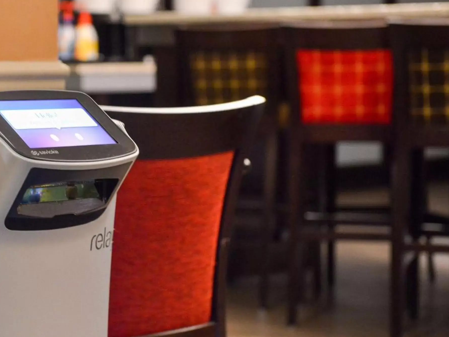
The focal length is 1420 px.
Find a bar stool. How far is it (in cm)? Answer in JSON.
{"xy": [328, 118], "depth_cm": 491.4}
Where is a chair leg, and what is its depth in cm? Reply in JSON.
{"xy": [398, 239], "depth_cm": 472.1}
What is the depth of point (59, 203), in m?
2.517
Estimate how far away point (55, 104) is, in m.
2.581
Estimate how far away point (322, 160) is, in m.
5.504
